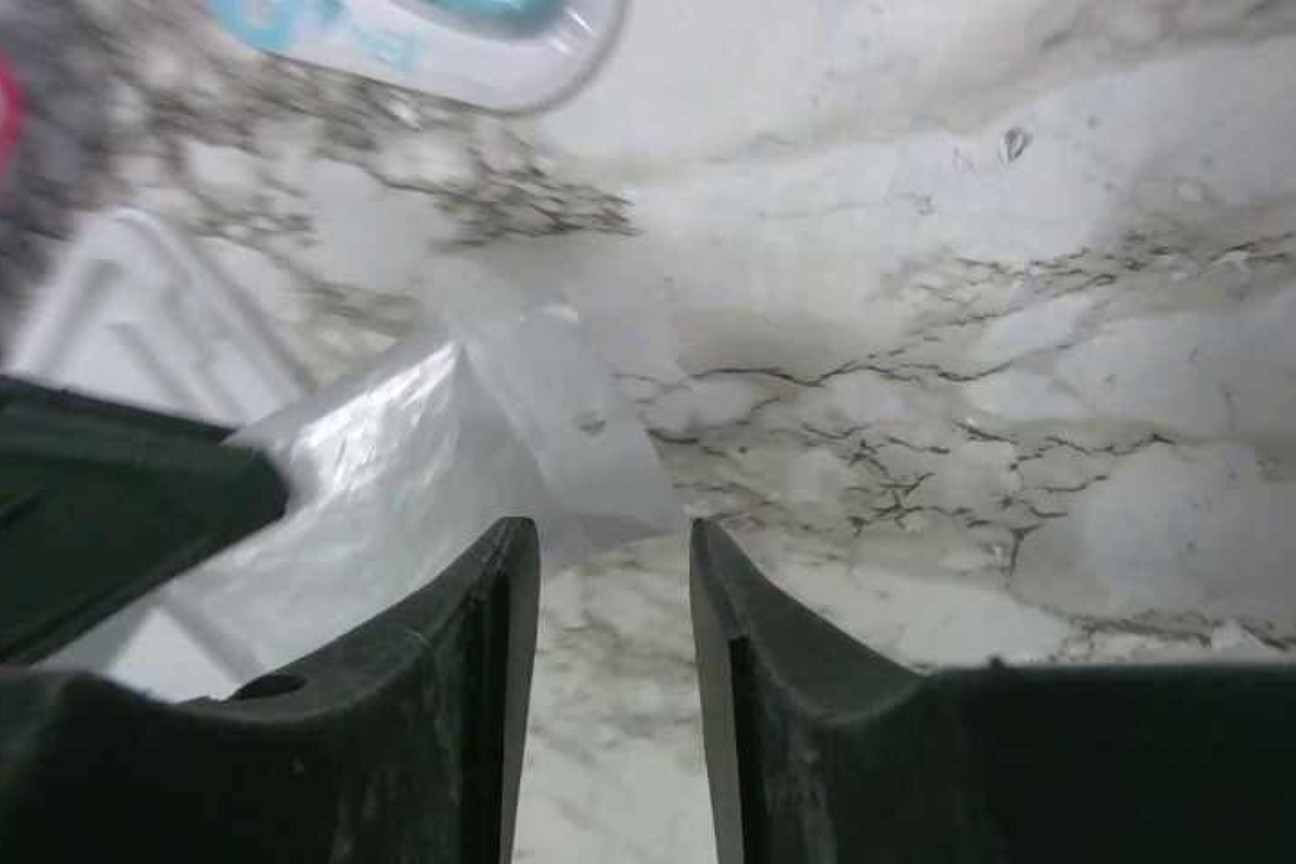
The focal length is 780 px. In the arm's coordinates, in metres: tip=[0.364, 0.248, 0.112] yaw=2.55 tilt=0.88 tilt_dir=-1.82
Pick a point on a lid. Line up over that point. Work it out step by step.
Lid: at (144, 333)
Going straight down, the gripper lands at: (616, 534)
Error right in the image ~ -0.226 m
Error up in the image ~ 0.051 m
Image right, in the arm's axes = (cos(yaw), sin(yaw)) = (cos(2.55), sin(2.55)) = (-0.830, 0.558)
Image up, in the arm's axes = (-sin(yaw), cos(yaw)) = (-0.558, -0.830)
Move = error right * image right + error up * image up = -0.226 * (-0.830, 0.558) + 0.051 * (-0.558, -0.830) = (0.159, -0.168) m
New position = tip + move = (0.364, 0.248) + (0.159, -0.168) = (0.523, 0.080) m
Length of the move = sqrt(0.159**2 + (-0.168)**2) = 0.231 m
Lined up before the move (within 0.02 m)? 0.231 >= 0.02, so no
